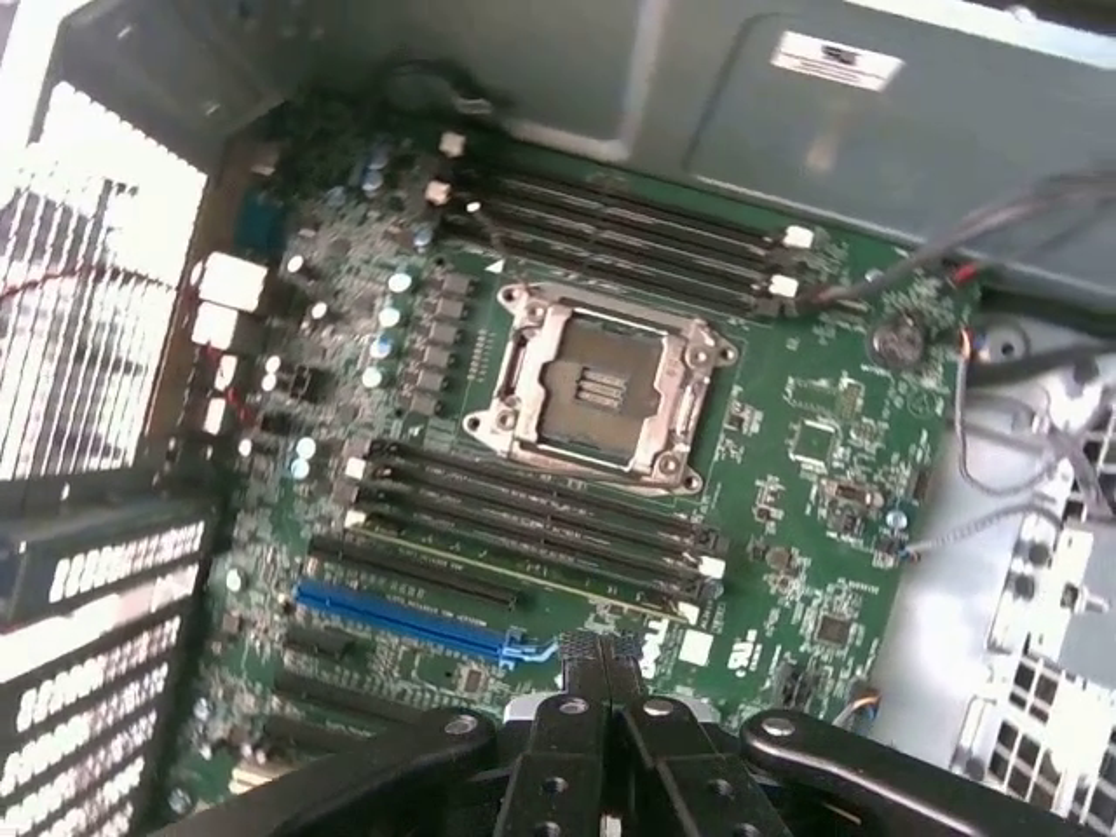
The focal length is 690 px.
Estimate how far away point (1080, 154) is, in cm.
19.0
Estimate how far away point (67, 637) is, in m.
0.217
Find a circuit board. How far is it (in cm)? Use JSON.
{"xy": [544, 422], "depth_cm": 28.9}
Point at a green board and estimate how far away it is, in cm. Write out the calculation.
Pixel: (804, 422)
Endpoints: (245, 459), (888, 614)
Span in pixels = √((888 − 245)² + (614 − 459)²) = 661 px
Real span ≈ 28.3 cm
Depth = focal length × real span ÷ span in pixels = 690 × 28.3 ÷ 661 = 29.5 cm
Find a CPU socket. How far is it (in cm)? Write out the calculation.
Pixel: (602, 384)
Endpoints: (503, 364), (698, 414)
Span in pixels = √((698 − 503)² + (414 − 364)²) = 201 px
Real span ≈ 8.3 cm
Depth = focal length × real span ÷ span in pixels = 690 × 8.3 ÷ 201 = 28.5 cm
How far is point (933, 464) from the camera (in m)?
0.289
